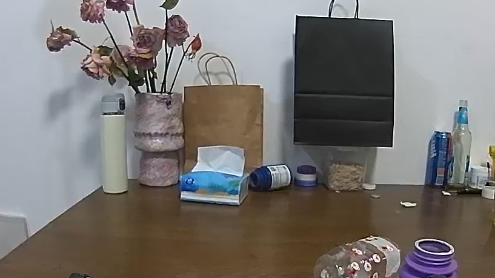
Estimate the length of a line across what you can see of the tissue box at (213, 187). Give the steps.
Physical span ≈ 15.1 cm
Edges: (179, 184), (247, 190)
Apparent span = √((247 − 179)² + (190 − 184)²) = 68 px
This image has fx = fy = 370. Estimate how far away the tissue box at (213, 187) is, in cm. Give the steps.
Depth = focal length × physical span / apparent span = 370 × 15.1 / 68 = 82.2 cm
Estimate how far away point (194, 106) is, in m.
0.979
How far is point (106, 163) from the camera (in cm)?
85.3
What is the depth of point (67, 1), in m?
0.948
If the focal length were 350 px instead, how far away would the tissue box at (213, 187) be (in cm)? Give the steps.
Depth = focal length × physical span / apparent span = 350 × 15.1 / 68 = 77.7 cm
